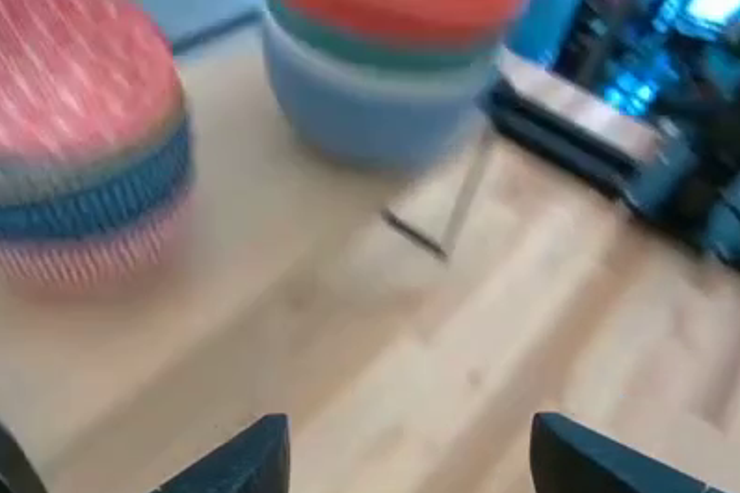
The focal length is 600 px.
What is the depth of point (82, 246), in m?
0.261
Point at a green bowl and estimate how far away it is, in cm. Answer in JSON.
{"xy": [357, 51], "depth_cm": 31.6}
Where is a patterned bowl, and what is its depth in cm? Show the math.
Pixel: (382, 119)
Opposite edges: (269, 82), (465, 120)
Span in the image = sqrt((465 - 269)^2 + (120 - 82)^2) = 200 px
Real span ≈ 12.2 cm
Distance = focal length * real span / span in the image = 600 * 12.2 / 200 = 36.6 cm
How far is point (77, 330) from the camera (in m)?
0.296
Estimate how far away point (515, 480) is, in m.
0.459
